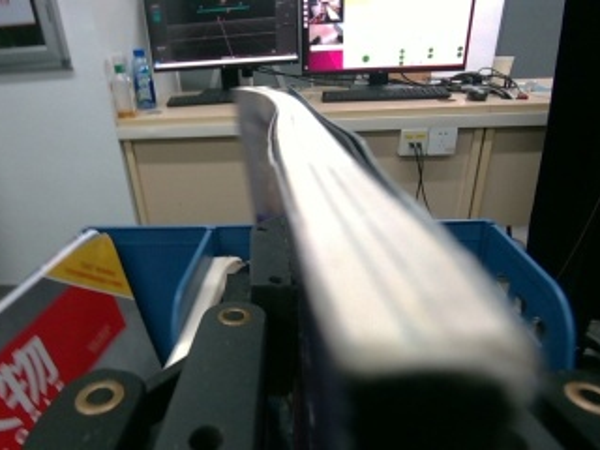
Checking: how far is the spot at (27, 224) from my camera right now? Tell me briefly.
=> Approximately 145 cm.
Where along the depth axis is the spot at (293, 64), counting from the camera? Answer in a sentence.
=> I'd say 168 cm.
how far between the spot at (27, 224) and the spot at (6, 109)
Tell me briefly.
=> Roughly 43 cm in a straight line.
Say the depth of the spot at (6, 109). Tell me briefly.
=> Depth: 127 cm.
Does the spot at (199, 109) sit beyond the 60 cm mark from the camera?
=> Yes.
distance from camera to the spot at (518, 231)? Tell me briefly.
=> Around 150 cm.
